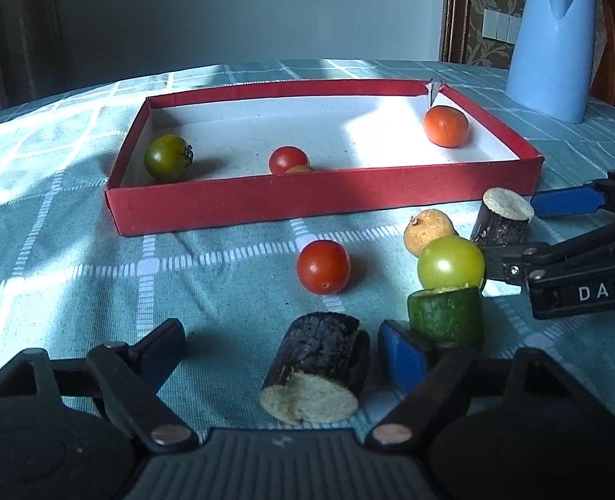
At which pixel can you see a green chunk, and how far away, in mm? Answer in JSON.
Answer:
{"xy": [446, 316], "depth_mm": 141}

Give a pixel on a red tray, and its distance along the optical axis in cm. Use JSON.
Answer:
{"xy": [322, 205], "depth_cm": 22.7}

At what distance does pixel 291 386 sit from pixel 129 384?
0.176ft

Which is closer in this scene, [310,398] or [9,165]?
[310,398]

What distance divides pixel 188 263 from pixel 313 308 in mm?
73

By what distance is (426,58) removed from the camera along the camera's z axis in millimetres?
1030

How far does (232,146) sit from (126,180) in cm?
10.3

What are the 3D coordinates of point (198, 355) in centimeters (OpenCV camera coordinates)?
(-4.7, 4.6, 15.5)

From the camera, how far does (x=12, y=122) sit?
1.260ft

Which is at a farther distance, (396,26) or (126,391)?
(396,26)

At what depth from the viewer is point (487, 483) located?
4.5cm

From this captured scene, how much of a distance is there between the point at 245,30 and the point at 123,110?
2.503 ft

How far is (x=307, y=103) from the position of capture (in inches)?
14.45

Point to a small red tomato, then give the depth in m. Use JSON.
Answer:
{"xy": [287, 160], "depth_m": 0.246}

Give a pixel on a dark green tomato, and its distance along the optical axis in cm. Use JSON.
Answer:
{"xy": [165, 157], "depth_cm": 24.0}

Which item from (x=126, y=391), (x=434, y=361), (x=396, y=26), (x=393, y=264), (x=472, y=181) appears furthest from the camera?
(x=396, y=26)

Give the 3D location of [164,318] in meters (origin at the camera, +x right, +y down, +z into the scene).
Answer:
(-0.068, 0.033, 0.168)

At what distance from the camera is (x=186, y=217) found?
0.211 m

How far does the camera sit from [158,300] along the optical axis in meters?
0.177

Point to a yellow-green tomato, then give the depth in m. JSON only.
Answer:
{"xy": [450, 262], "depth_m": 0.167}

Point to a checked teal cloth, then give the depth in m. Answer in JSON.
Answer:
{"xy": [39, 243], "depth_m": 0.201}

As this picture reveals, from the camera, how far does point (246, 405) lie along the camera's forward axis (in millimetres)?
137

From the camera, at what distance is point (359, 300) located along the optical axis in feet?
0.604
